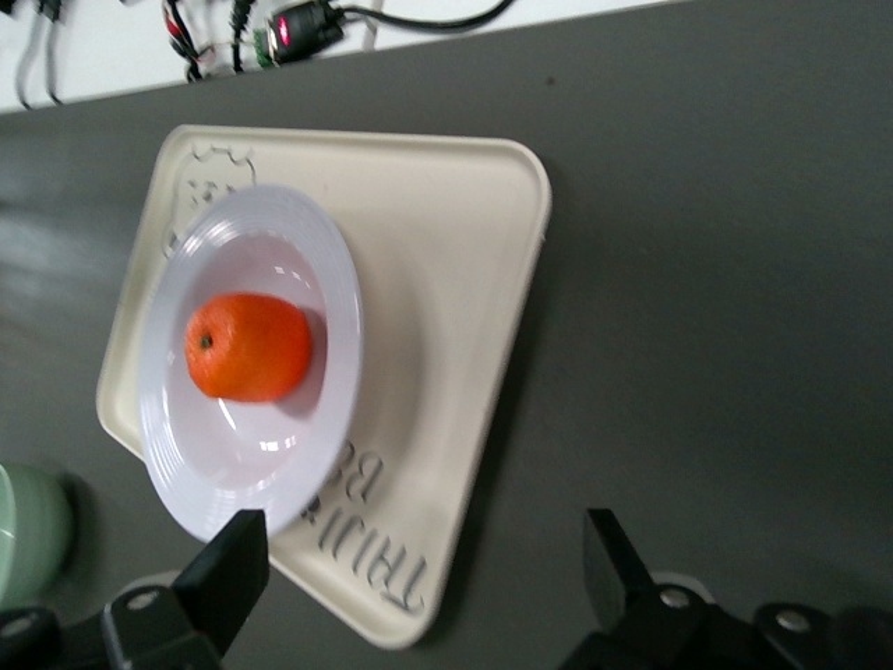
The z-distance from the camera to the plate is 38.2 centimetres.
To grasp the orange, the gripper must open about 7.4 centimetres.
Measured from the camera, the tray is 30.1 centimetres away.
